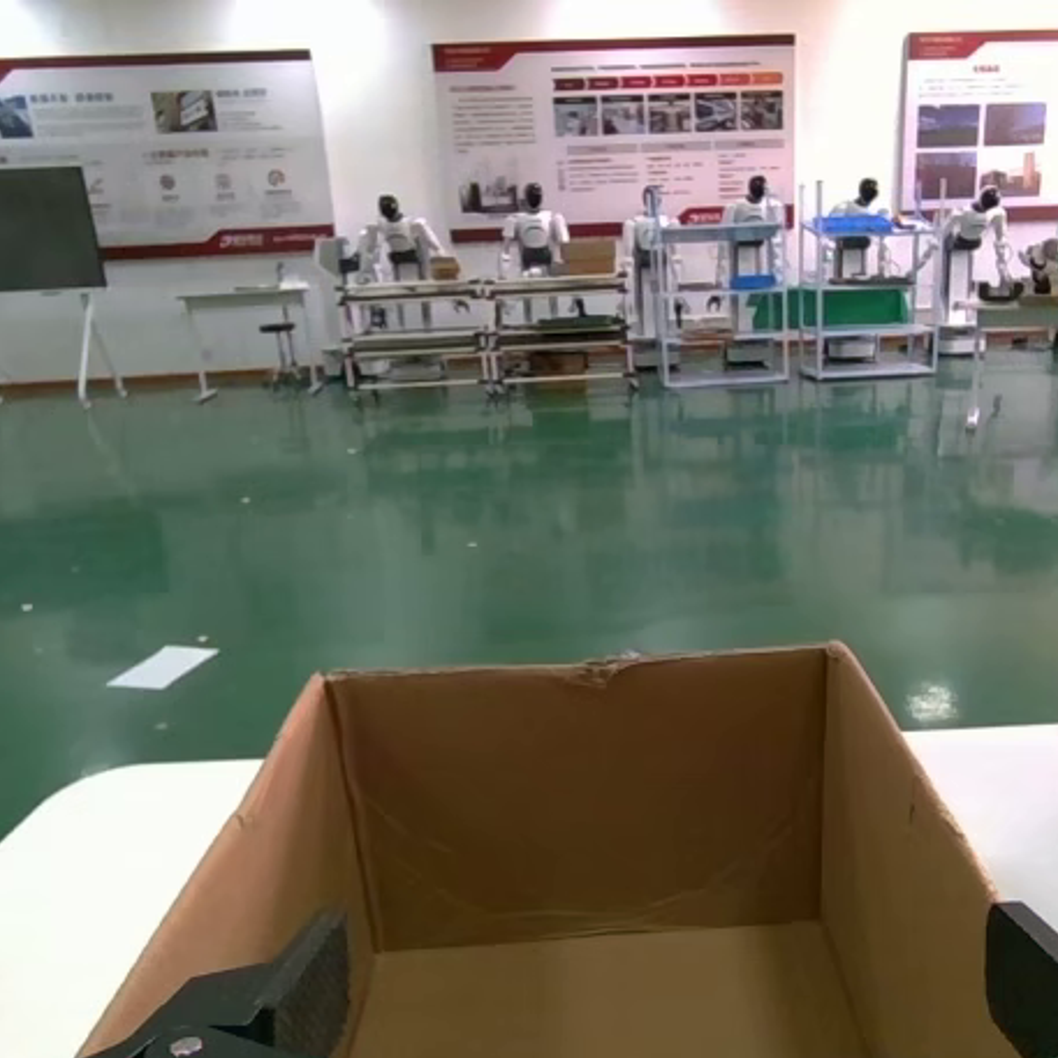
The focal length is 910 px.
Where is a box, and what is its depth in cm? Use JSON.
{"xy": [686, 878], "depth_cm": 45.8}
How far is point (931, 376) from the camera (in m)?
6.169
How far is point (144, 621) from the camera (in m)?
2.879
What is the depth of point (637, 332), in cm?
630.5
